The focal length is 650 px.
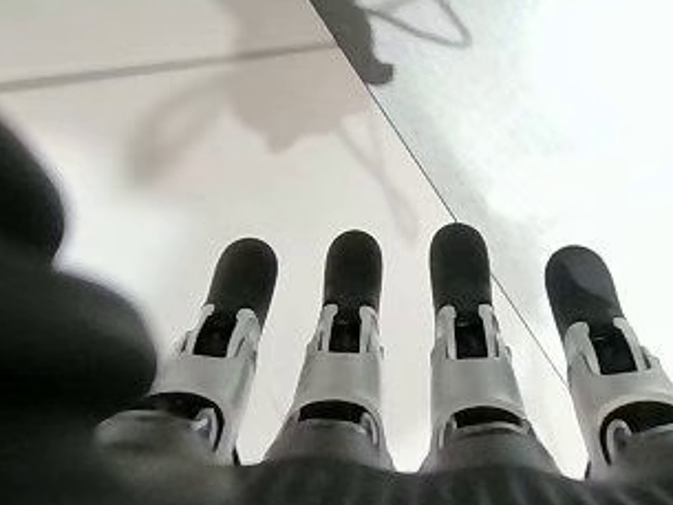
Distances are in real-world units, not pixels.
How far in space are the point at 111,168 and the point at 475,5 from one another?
407 millimetres

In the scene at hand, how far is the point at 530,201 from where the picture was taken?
54.7 centimetres

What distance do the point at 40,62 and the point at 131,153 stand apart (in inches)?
1.39

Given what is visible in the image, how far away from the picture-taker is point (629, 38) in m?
0.504

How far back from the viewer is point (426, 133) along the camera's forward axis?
1.810 feet

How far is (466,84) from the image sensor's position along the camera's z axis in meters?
0.536

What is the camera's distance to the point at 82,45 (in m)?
0.216

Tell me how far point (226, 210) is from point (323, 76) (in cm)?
21.0

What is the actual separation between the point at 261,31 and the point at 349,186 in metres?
0.097

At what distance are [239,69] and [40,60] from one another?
127 mm

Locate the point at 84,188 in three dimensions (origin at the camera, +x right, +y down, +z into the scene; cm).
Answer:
(-6.9, -1.8, 18.3)

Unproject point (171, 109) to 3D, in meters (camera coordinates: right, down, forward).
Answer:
(-0.061, -0.053, 0.243)

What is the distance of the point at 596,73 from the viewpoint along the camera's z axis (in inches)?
20.23

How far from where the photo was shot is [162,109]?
238mm

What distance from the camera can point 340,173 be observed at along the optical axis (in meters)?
0.362

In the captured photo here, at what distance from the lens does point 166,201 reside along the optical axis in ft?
0.694

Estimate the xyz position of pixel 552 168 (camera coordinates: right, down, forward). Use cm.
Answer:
(18.0, -7.0, 53.7)
